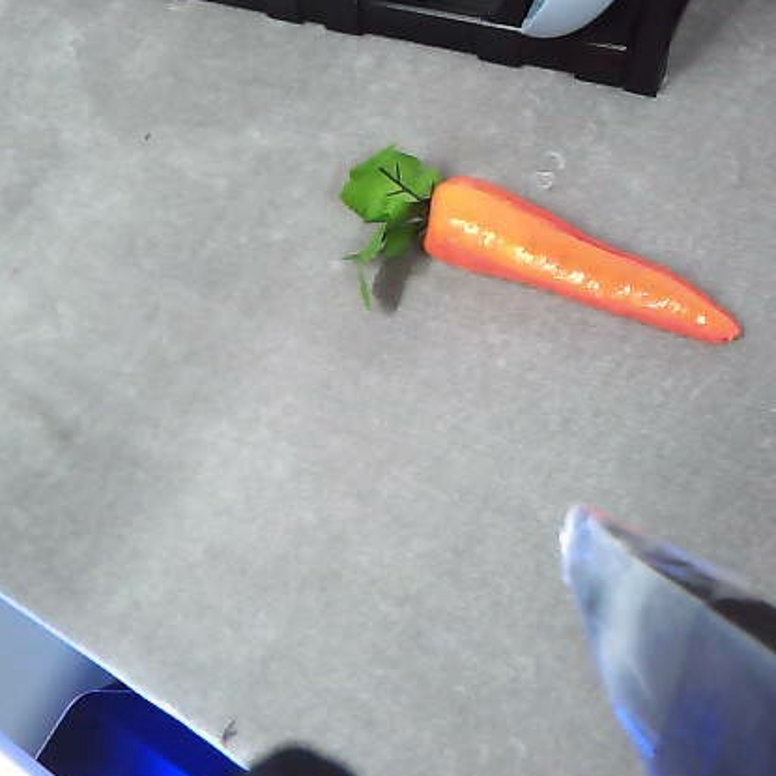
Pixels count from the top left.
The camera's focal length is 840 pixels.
Question: Tell me how much farther the gripper must advance to line up with the carrot at [477, 225]. Give it in centimetres.
Answer: 25.6 centimeters.

Question: Must the end effector translate rightward to align with the carrot at [477, 225]?
Answer: Yes.

